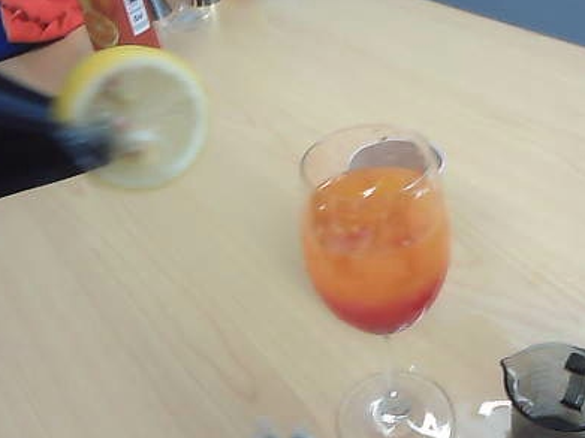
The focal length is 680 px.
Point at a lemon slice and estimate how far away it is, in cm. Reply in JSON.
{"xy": [138, 91], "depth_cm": 24.8}
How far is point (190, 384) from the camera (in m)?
0.477
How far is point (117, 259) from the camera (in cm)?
60.1
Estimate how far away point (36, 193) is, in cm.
70.5
